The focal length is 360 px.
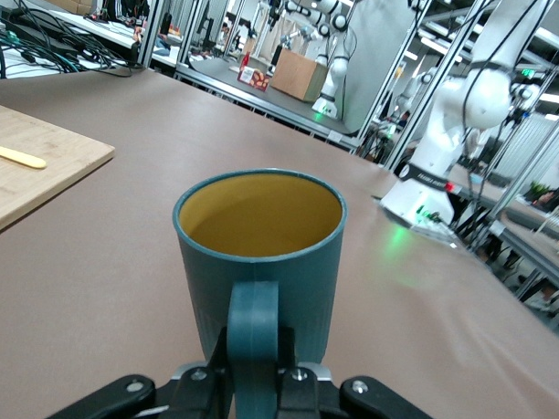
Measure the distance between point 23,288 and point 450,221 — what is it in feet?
3.236

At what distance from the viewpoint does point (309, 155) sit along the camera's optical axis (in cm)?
123.5

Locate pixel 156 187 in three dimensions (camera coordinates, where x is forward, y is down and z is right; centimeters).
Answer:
(56.9, -3.5, -19.8)

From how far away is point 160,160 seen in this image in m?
0.676

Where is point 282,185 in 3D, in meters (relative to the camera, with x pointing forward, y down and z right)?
(0.192, -0.013, 0.002)

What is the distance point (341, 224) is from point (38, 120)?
2.023ft

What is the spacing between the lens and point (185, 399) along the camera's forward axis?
0.329 feet

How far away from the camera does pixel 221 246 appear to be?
19.8 cm

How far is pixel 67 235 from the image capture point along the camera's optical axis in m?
0.386

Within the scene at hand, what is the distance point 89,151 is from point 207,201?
45.5cm

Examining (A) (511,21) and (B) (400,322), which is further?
(A) (511,21)

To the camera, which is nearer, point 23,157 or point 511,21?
point 23,157

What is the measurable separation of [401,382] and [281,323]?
31.1cm

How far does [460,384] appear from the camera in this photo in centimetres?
42.5

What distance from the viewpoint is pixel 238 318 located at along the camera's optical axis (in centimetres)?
12.0

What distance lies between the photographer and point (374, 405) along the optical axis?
9.9 cm

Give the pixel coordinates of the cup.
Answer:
(262, 256)

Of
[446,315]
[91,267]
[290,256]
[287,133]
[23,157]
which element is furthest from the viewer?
[287,133]
